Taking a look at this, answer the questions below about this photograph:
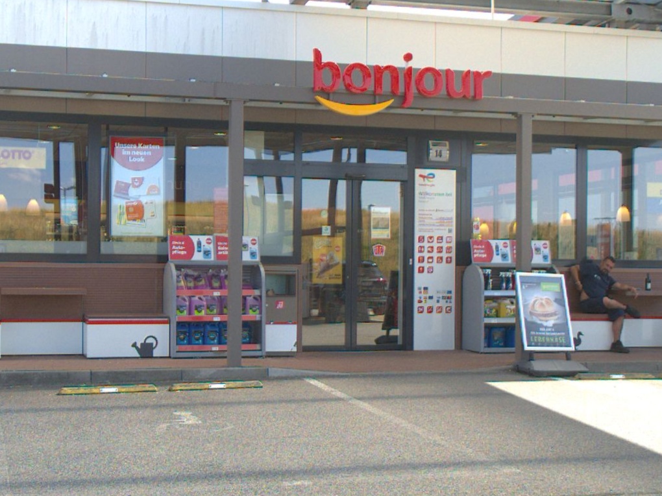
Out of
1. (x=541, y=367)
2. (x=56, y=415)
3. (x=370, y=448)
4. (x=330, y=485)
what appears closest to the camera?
(x=330, y=485)

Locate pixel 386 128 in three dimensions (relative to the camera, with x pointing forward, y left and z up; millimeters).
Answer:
(14237, -738, 1535)

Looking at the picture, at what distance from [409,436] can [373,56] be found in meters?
6.87

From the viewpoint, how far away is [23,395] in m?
10.2

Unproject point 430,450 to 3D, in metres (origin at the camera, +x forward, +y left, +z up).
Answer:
(7.98, -0.75, -1.46)

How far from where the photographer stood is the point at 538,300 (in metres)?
12.9

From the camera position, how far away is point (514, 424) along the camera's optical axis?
9.17 meters

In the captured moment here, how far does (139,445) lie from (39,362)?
4367mm

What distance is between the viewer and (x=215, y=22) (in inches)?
530

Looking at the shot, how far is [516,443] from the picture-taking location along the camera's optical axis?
8369mm

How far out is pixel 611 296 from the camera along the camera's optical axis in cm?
1464

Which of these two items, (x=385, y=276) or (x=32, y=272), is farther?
(x=385, y=276)

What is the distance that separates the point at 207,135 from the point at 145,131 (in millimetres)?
1089

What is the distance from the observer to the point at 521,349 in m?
13.2

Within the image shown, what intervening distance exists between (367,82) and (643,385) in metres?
5.11

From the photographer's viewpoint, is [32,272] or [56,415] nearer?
[56,415]

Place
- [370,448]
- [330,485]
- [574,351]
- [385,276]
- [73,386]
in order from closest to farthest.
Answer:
[330,485], [370,448], [73,386], [574,351], [385,276]

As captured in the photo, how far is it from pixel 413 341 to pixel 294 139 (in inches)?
161

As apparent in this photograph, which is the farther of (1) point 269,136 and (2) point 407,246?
(1) point 269,136

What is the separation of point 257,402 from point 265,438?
1742 mm

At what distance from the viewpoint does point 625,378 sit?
12.4 meters

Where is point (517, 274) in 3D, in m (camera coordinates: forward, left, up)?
(12.86, -2.23, -0.31)

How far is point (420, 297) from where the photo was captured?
47.2 feet
